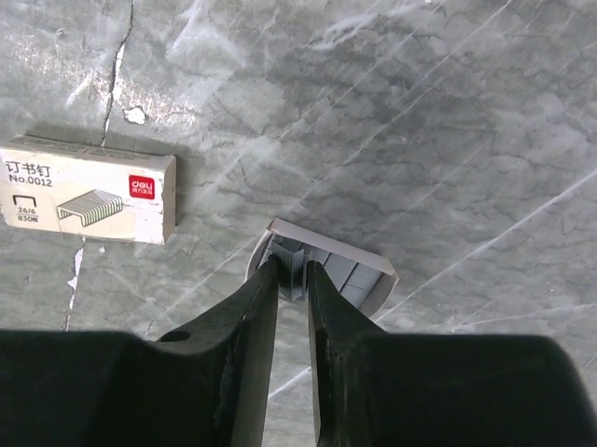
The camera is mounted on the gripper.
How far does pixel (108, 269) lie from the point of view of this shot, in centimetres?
15.9 centimetres.
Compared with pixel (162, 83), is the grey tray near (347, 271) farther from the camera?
Yes.
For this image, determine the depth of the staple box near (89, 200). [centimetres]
12.5 centimetres.
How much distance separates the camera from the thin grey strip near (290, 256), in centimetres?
14.7 centimetres.
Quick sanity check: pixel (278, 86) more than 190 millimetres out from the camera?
No.
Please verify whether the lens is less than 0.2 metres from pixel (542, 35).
Yes.
